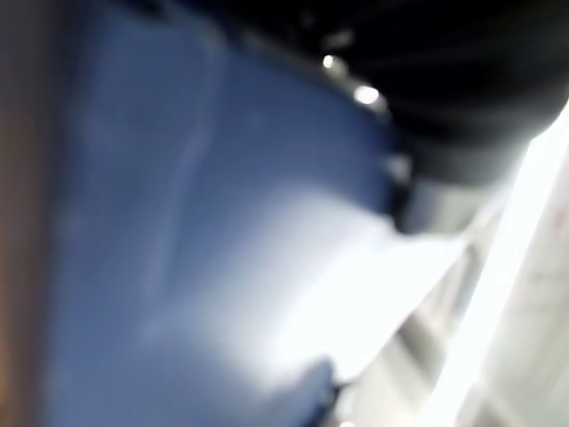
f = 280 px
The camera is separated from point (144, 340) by 3.2 inches.
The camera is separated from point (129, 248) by 2.7 inches.
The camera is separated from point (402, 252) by 4.0 inches.
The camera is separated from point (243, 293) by 3.4 inches.
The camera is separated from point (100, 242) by 2.6 inches.
